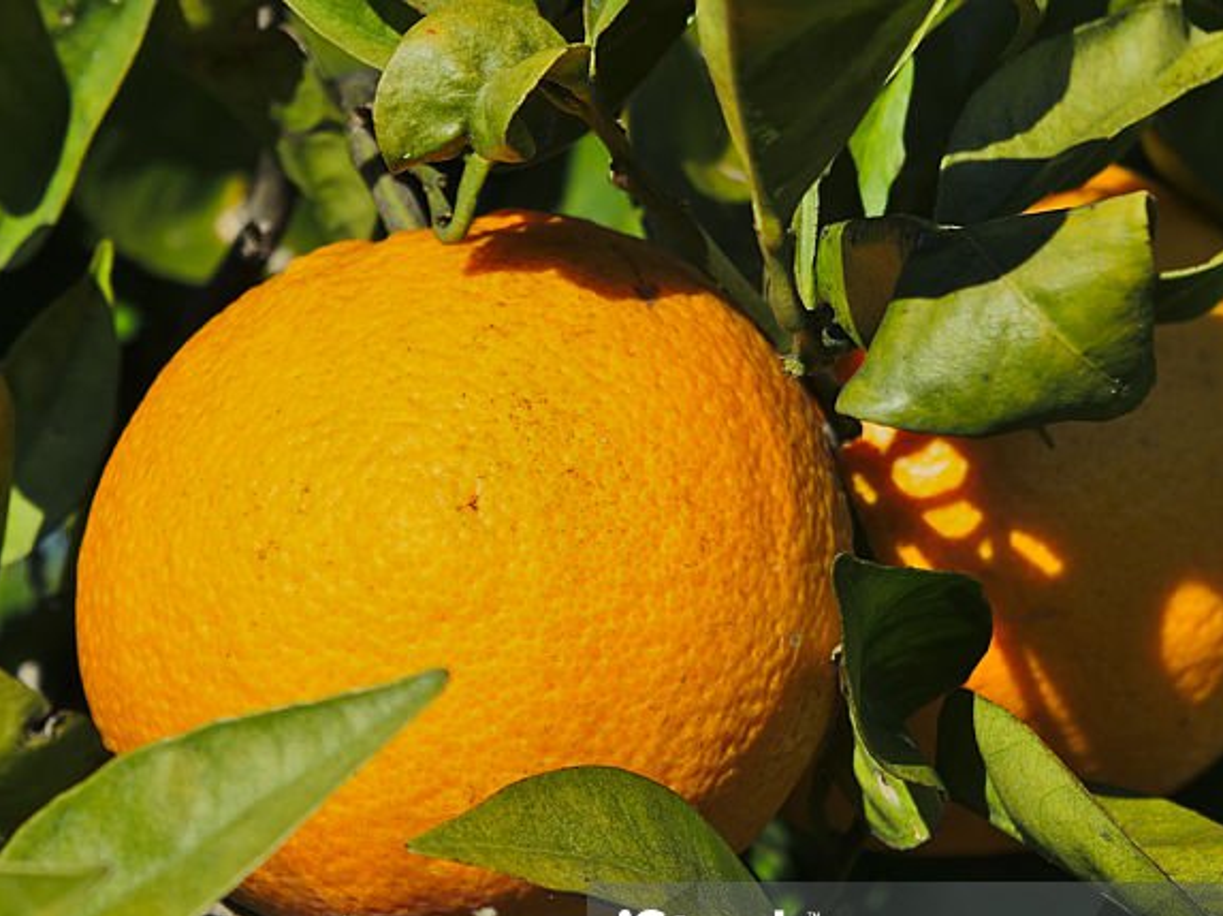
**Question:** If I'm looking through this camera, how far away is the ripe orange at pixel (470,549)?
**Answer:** 0.349 metres.

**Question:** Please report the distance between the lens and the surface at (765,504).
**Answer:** 0.364 metres.

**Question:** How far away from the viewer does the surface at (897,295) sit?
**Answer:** 0.368 metres.

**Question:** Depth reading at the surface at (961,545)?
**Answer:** 0.396 metres.

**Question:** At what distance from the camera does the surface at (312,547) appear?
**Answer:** 0.353 metres.

